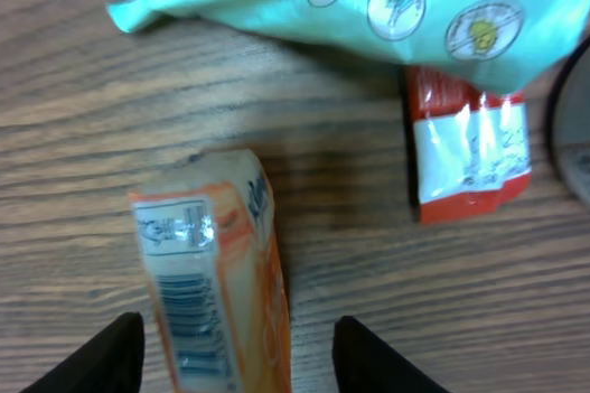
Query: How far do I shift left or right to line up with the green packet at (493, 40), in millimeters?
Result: 51 to the right
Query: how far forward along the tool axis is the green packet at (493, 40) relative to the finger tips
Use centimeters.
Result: 0.9
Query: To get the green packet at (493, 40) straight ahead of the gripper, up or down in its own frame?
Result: up
